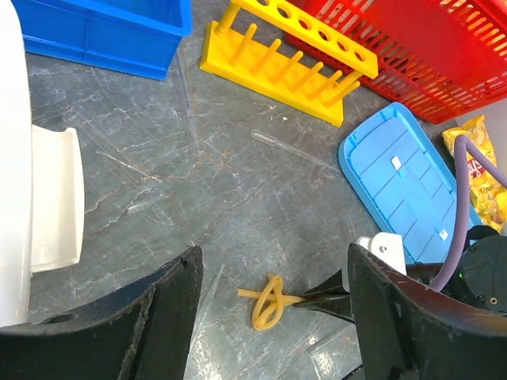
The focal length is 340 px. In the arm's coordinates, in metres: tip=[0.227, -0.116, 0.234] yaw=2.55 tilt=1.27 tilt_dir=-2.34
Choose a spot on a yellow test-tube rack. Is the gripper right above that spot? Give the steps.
Yellow test-tube rack: at (233, 56)
Spot straight below the gripper: (159, 299)
Gap right in the picture: about 0.049 m
Gap up in the picture: about 0.304 m
Picture right, in the arm's axes = (cos(yaw), sin(yaw)) = (cos(2.55), sin(2.55)) = (-0.830, 0.558)
Picture up, in the arm's axes = (-sin(yaw), cos(yaw)) = (-0.558, -0.830)
Move = gap right * picture right + gap up * picture up = 0.049 * (-0.830, 0.558) + 0.304 * (-0.558, -0.830) = (-0.210, -0.225) m
Target = tip + move = (0.227, -0.116) + (-0.210, -0.225) = (0.017, -0.341) m
Length of the move = sqrt((-0.210)^2 + (-0.225)^2) = 0.308 m
Lined up (within 0.02 m)? 0.308 >= 0.02, so no
